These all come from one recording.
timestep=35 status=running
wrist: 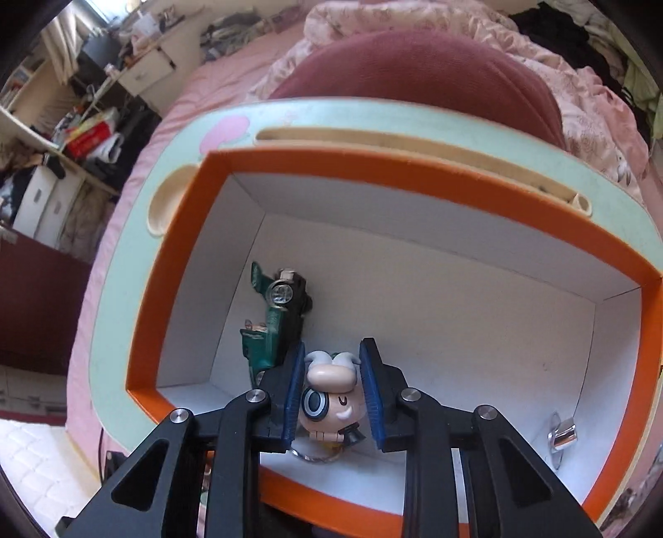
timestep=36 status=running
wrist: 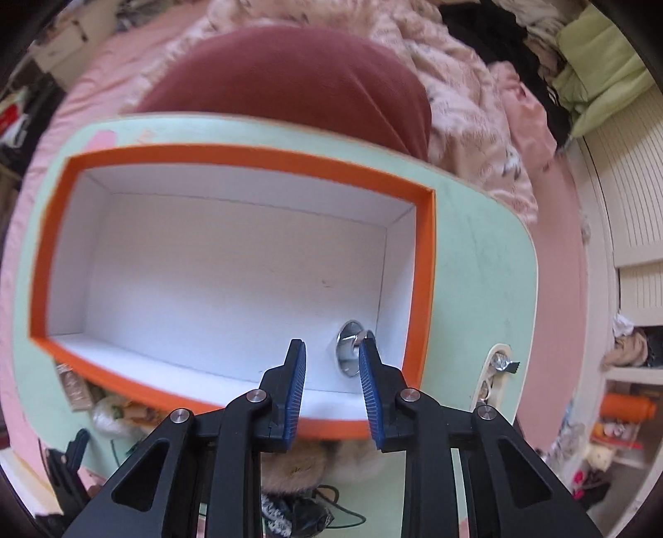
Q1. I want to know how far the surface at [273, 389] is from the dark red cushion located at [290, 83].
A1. The distance is about 20.7 cm.

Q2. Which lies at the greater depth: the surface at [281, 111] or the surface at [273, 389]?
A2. The surface at [281, 111] is the more distant one.

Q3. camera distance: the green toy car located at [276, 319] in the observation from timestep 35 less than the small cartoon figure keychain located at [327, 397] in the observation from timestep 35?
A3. no

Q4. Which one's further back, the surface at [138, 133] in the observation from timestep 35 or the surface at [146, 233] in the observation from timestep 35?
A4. The surface at [138, 133] in the observation from timestep 35 is further.

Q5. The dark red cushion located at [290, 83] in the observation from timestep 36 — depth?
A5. It's 15.5 cm away.

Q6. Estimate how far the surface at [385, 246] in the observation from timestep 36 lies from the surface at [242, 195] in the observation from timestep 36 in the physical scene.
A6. approx 9.8 cm

